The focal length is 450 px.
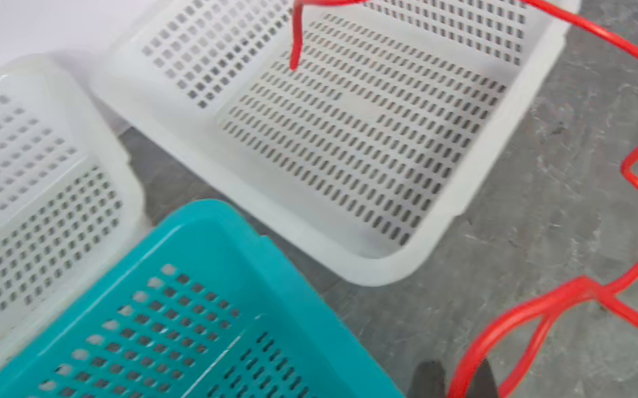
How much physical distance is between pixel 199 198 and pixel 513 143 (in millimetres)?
297

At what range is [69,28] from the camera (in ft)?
1.680

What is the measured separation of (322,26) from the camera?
0.512 meters

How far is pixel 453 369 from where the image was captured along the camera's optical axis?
12.59 inches

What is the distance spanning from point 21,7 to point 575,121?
511mm

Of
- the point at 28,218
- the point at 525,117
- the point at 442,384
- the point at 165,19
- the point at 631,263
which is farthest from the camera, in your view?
the point at 28,218

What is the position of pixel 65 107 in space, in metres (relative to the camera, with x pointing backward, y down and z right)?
(-0.453, -0.078, -0.205)

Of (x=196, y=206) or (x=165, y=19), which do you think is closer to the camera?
(x=196, y=206)

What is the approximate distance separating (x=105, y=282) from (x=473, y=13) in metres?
0.331

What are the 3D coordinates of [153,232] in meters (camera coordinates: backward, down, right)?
(-0.333, 0.017, -0.098)

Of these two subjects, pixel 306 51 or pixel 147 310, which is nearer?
pixel 147 310

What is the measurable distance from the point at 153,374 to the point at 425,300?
0.631 feet

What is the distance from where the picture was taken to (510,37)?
1.184ft

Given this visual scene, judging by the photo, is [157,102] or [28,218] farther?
[28,218]

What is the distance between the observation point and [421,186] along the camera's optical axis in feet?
1.244

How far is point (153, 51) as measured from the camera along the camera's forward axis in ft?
1.512

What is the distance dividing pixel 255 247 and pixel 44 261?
0.294 meters

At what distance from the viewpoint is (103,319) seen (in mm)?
336

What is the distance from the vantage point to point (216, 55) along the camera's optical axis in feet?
1.614

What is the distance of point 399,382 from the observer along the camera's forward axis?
333 millimetres

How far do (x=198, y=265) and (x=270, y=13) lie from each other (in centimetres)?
27.9

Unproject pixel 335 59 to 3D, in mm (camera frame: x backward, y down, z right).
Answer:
(-481, -138, 20)

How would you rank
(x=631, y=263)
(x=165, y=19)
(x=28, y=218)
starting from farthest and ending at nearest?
(x=28, y=218)
(x=165, y=19)
(x=631, y=263)
